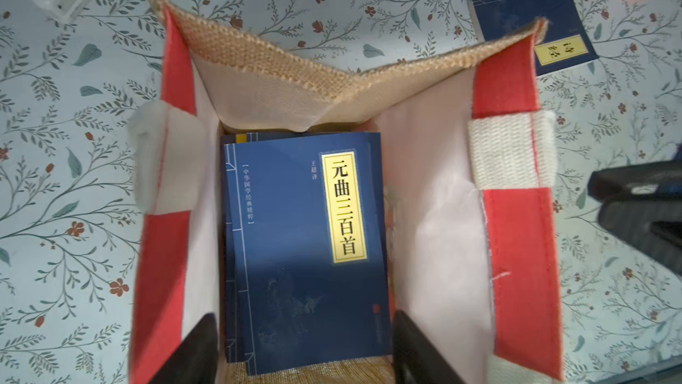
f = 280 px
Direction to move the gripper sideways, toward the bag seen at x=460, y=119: right.
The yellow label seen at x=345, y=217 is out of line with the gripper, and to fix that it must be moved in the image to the left.
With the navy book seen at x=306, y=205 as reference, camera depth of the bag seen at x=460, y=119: closer.
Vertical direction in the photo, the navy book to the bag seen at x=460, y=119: up.
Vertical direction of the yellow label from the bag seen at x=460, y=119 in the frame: down
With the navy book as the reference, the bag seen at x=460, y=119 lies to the right in the picture.
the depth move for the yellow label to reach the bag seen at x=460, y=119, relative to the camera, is closer
